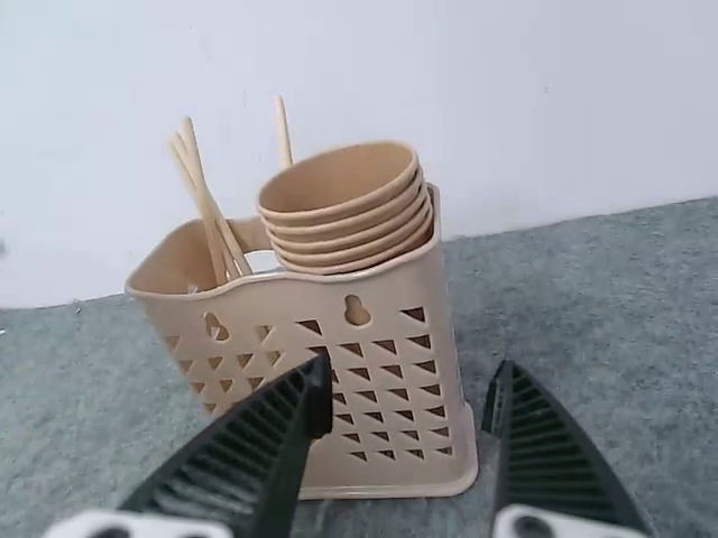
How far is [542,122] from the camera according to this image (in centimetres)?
43.2

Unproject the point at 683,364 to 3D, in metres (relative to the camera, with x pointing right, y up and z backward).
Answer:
(0.184, -0.056, -0.286)

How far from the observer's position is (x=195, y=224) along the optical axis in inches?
10.45

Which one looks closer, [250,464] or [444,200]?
[250,464]

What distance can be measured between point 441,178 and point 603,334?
21.9 centimetres

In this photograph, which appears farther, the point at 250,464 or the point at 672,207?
the point at 672,207

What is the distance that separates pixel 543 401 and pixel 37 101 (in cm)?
57.7

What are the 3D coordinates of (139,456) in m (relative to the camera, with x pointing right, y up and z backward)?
(-0.156, -0.139, -0.371)

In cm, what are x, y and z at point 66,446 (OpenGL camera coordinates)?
(-23.2, -14.6, -41.2)

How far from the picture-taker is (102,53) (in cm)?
47.6

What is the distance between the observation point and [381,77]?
445 millimetres

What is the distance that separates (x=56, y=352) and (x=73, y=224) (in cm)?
15.0

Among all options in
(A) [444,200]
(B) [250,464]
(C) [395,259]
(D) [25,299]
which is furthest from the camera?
(D) [25,299]

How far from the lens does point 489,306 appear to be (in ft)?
1.264

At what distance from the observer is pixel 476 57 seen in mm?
419

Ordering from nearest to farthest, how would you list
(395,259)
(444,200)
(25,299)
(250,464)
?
1. (250,464)
2. (395,259)
3. (444,200)
4. (25,299)

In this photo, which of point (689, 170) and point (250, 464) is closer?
point (250, 464)

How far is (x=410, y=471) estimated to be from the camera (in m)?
0.280

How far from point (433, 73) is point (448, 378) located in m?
0.294

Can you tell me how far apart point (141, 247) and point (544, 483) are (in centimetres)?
58.9

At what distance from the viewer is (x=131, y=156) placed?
53.5 centimetres

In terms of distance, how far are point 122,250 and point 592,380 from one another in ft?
1.716

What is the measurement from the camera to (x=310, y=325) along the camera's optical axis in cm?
22.6
